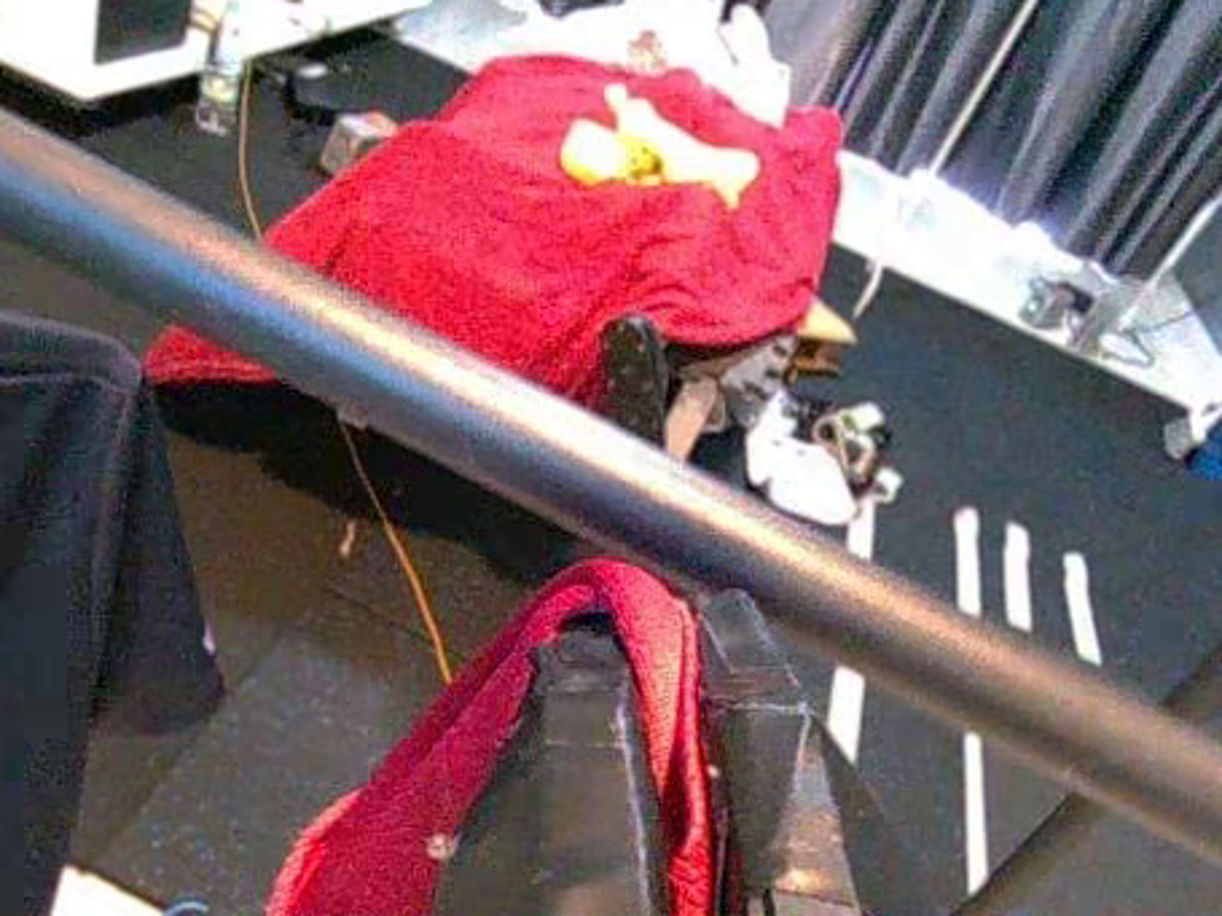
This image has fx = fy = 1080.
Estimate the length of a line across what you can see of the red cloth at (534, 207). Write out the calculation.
Physical size: about 60.3 cm
Edges: (362, 161), (815, 284)
Size in the image = sqrt((815 - 362)^2 + (284 - 161)^2) = 469 px
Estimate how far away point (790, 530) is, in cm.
17.8
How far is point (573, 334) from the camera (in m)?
1.222
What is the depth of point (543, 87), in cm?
148.7
